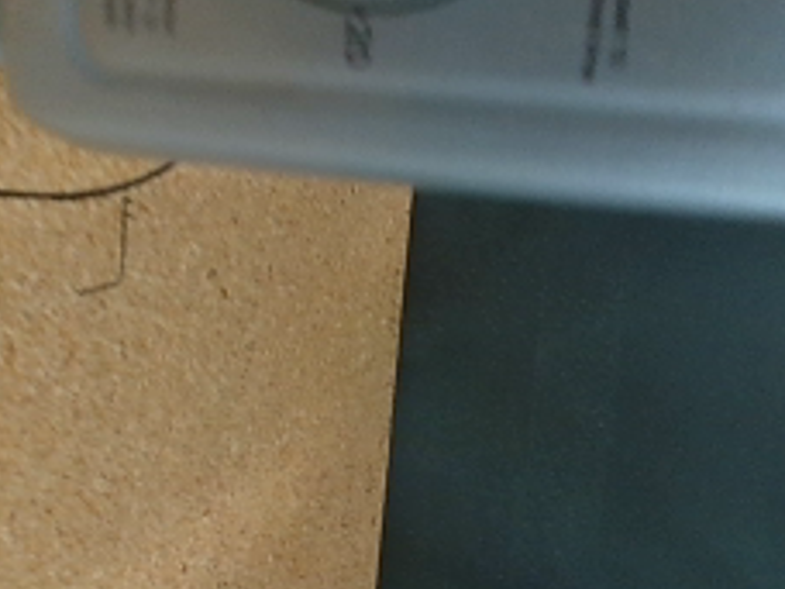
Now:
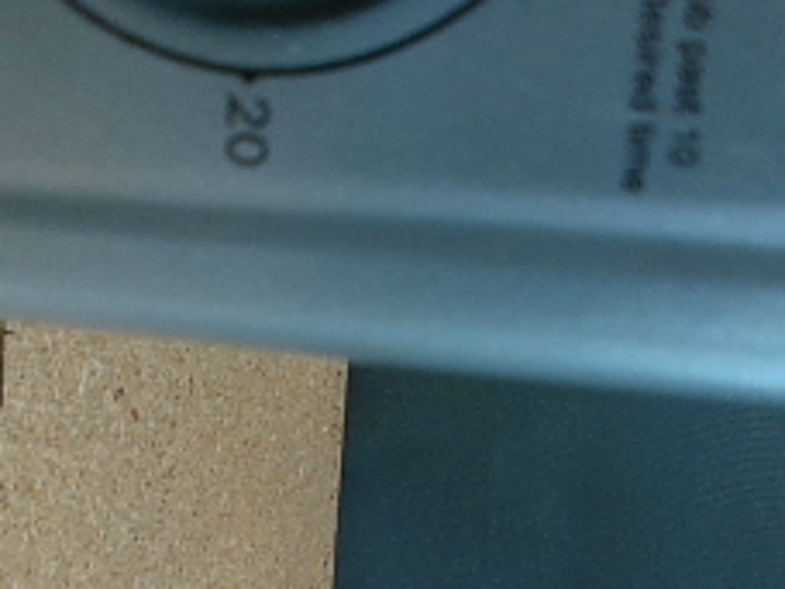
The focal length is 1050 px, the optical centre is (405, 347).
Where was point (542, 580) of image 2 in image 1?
[577, 461]
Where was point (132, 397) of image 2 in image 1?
[222, 278]
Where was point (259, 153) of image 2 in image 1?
[365, 59]
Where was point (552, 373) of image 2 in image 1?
[538, 193]
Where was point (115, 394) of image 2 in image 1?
[209, 274]
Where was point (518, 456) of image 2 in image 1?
[558, 349]
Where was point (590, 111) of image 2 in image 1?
[563, 32]
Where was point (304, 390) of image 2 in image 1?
[366, 285]
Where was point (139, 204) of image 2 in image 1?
[290, 88]
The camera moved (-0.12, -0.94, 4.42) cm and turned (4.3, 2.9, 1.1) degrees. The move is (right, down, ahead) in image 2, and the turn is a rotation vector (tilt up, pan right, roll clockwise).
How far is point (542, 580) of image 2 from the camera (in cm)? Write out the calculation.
Match in image 1: (577, 461)
Lens distortion: small
Corrected for the turn = (577, 461) rotated by (-4.3, -2.9, -1.1) degrees = (527, 538)
Disparity in y = 538 - 580 = -42 px
Pixels from centre = 538 - 347 = 191 px
Depth = (focal length * move down - pixels from centre * move ahead) / disparity = (1050 * (-0.94) - 191 * 4.42) / (-42) = (-987 - 844.22) / (-42) = -1831.22 / (-42) = 43.6 cm
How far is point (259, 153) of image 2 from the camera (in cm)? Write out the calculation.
Match in image 1: (365, 59)
Lens distortion: small
Corrected for the turn = (365, 59) rotated by (-4.3, -2.9, -1.1) degrees = (308, 143)
Disparity in x = 308 - 259 = 49 px
Pixels from centre = 308 - 405 = -97 px
Depth = (focal length * move right - pixels from centre * move ahead) / disparity = (1050 * (-0.12) - (-97) * 4.42) / 49 = (-126 - (-428.74)) / 49 = 302.74 / 49 = 6.2 cm
